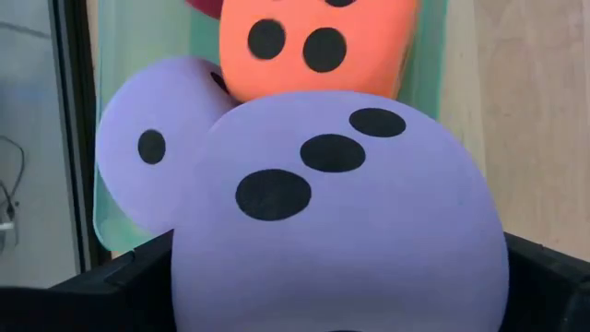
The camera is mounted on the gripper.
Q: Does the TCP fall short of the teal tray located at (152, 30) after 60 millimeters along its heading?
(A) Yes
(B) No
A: (A)
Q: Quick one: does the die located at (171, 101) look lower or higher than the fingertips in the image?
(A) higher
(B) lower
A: (A)
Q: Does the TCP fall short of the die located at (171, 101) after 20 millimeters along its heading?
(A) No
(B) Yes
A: (B)
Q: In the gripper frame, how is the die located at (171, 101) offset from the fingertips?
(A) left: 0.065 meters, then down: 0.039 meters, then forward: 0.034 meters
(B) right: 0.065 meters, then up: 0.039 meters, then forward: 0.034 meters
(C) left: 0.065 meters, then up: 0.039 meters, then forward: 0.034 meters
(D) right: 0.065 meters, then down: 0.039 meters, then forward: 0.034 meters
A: (C)
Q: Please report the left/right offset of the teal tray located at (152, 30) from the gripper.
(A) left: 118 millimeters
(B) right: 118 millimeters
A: (A)
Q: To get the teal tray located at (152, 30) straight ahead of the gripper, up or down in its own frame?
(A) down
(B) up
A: (B)
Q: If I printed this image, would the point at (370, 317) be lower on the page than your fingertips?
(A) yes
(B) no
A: (A)
